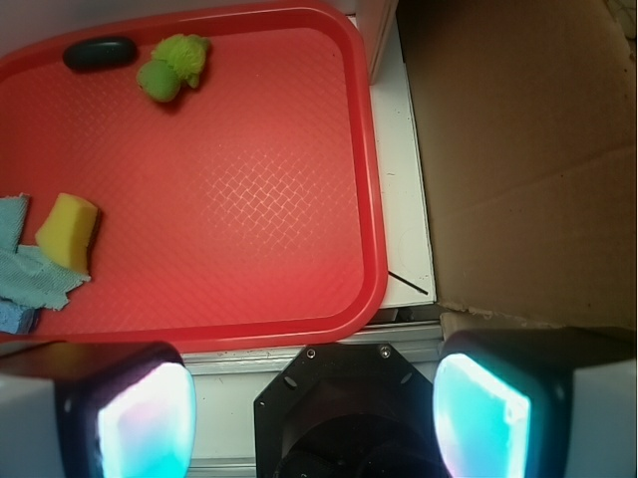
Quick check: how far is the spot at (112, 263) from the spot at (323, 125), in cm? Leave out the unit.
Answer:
23.2
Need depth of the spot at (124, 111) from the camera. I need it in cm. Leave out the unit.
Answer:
30.6
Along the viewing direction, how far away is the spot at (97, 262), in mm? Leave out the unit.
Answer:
297
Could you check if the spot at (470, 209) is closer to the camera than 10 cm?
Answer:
nope
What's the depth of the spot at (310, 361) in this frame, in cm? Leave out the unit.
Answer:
27.3
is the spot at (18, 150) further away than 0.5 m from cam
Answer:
nope
